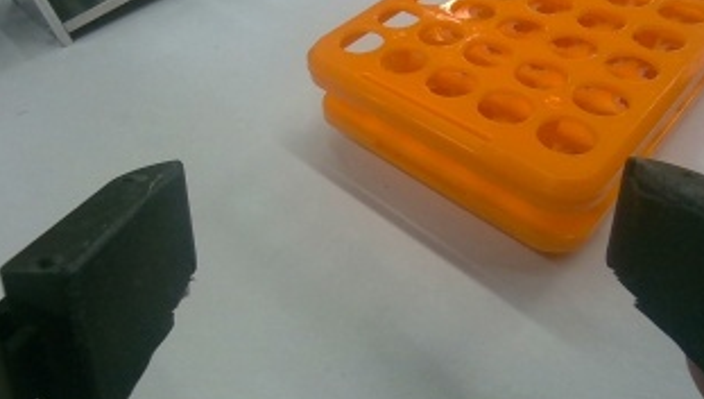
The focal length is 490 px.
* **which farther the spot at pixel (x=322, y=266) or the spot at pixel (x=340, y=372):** The spot at pixel (x=322, y=266).
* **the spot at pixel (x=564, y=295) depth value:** 7 inches.
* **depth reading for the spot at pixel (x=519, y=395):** 6 inches.
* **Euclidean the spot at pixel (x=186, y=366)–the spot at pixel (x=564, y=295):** 5 inches.
